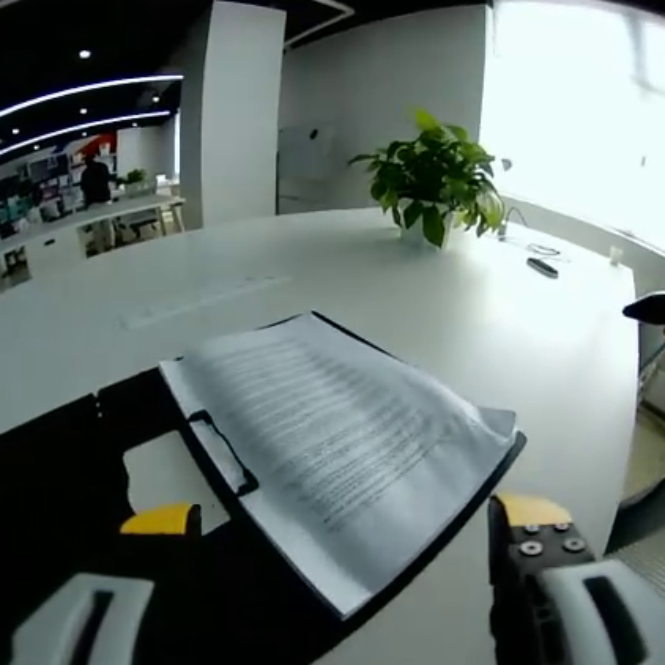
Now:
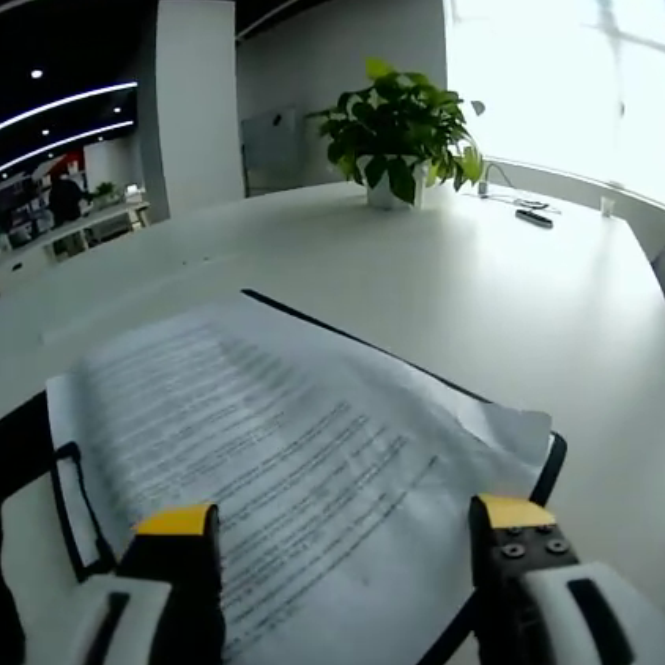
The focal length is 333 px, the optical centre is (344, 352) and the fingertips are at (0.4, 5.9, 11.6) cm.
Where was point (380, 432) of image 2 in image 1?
[418, 412]
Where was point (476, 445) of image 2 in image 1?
[473, 423]
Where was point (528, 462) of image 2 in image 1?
[503, 437]
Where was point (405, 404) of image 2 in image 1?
[434, 400]
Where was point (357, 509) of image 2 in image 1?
[407, 452]
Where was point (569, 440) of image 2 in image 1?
[528, 438]
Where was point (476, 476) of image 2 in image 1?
[473, 438]
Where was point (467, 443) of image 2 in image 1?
[468, 421]
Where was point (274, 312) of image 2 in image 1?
[340, 334]
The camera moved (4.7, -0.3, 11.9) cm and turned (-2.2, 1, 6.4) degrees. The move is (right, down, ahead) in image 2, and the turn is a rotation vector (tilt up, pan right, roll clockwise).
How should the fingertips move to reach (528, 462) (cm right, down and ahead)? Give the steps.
In image 1: (503, 437)
Lens distortion: large, but it has little effect on this depth
Corrected for the turn = (503, 437) rotated by (2.2, -1, -6.4) degrees = (502, 405)
Shift in y = 405 - 462 = -57 px
Pixels from centre = 405 - 352 = 53 px
Depth = (focal length * move down - pixels from centre * move ahead) / shift = (333 * (-0.3) - 53 * 11.9) / (-57) = (-99.9 - 630.7) / (-57) = -730.6 / (-57) = 12.8 cm
Right of the camera ≈ 8.3 cm
Down from the camera ≈ 5.0 cm
Offset = (right, down, depth) - fingertips = (8.3, 5.0, 12.8) - (0.4, 5.9, 11.6) = (7.9, -0.9, 1.2) cm
Between the fingers? no
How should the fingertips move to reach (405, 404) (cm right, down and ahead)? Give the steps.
In image 1: (434, 400)
Lens distortion: too large to triangulate
Depth by eye ≈ 17.0 cm
Right of the camera = (x - centre x) * depth / focal length = (405 - 344) * 17.0 / 333 = 3.1 cm
Down from the camera = (y - centre y) * depth / focal length = (404 - 352) * 17.0 / 333 = 2.7 cm
Offset = (right, down, depth) - fingertips = (3.1, 2.7, 17.0) - (0.4, 5.9, 11.6) = (2.7, -3.2, 5.4) cm
Between the fingers? no
